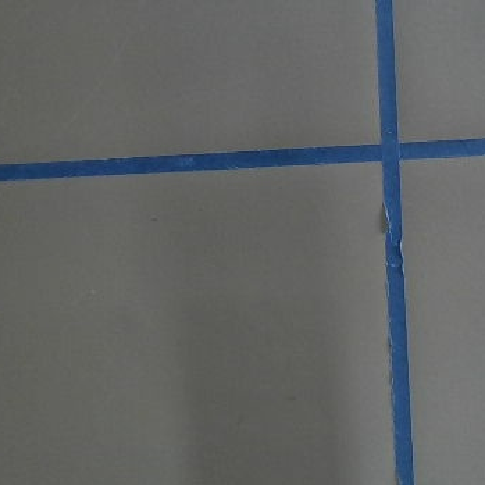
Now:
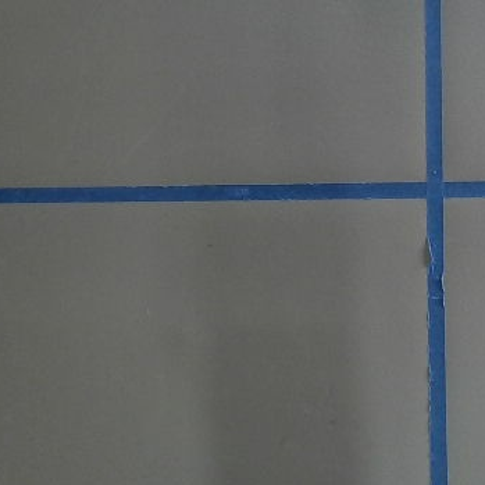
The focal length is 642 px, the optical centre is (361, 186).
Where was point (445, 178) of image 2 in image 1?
[400, 139]
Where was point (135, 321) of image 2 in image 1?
[80, 303]
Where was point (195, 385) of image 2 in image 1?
[146, 367]
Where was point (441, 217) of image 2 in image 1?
[397, 180]
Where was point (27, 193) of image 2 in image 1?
out of view
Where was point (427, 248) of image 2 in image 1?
[384, 213]
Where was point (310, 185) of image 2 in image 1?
[258, 152]
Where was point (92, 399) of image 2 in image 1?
[39, 386]
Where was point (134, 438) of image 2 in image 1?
[84, 424]
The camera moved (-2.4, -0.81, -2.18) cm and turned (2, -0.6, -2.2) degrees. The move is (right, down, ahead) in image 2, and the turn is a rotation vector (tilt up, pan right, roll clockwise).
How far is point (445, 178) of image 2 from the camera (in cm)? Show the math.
Same point in image 1: (400, 139)
Lens distortion: small
With the camera's turn undone = (400, 139) rotated by (-2, 0.6, 2.2) degrees = (408, 163)
Shift in x = 408 - 445 = -37 px
Pixels from centre = 408 - 361 = 47 px
Depth = (focal length × move right - pixels from centre × move ahead) / shift = (642 × (-2.4) - 47 × (-2.18)) / (-37) = (-1540.8 - (-102.46)) / (-37) = -1438.34 / (-37) = 38.9 cm
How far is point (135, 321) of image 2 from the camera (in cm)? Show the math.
Same point in image 1: (80, 303)
Lens distortion: small
With the camera's turn undone = (80, 303) rotated by (-2, 0.6, 2.2) degrees = (81, 315)
Shift in x = 81 - 135 = -54 px
Pixels from centre = 81 - 361 = -280 px
Depth = (focal length × move right - pixels from centre × move ahead) / shift = (642 × (-2.4) - (-280) × (-2.18)) / (-54) = (-1540.8 - 610.4) / (-54) = -2151.2 / (-54) = 39.8 cm
